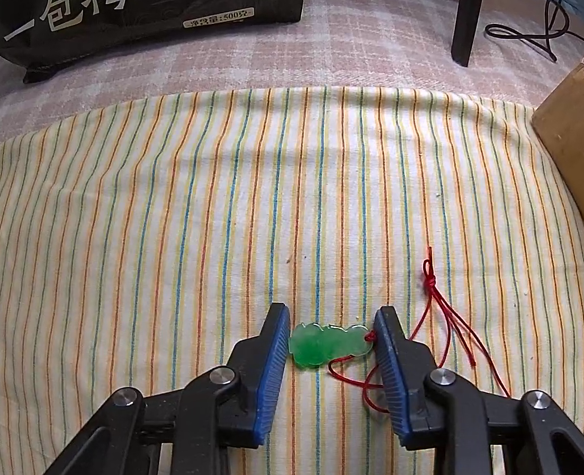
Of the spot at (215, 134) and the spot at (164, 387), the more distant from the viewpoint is the spot at (215, 134).
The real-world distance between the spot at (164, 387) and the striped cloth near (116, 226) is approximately 7.1 cm.
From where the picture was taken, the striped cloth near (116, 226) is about 13.1 cm away.
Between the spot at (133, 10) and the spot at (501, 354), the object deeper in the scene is the spot at (133, 10).
